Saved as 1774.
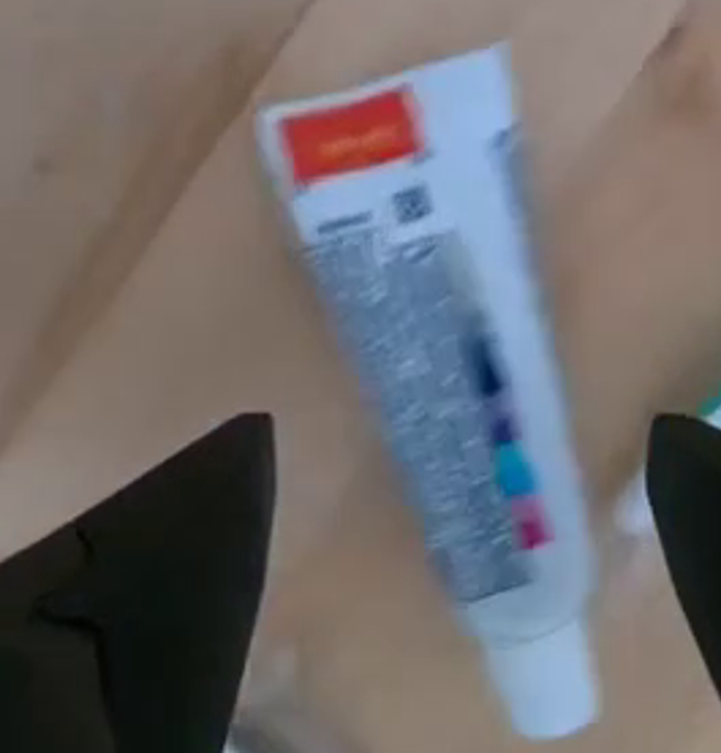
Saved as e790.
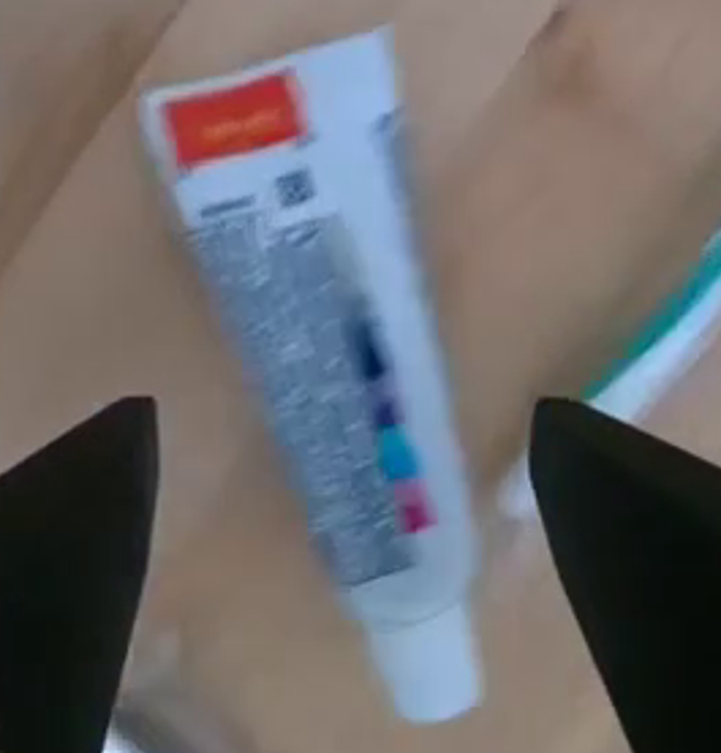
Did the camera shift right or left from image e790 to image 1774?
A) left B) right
A
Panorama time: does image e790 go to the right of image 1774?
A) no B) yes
B
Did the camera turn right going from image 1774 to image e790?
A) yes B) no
A
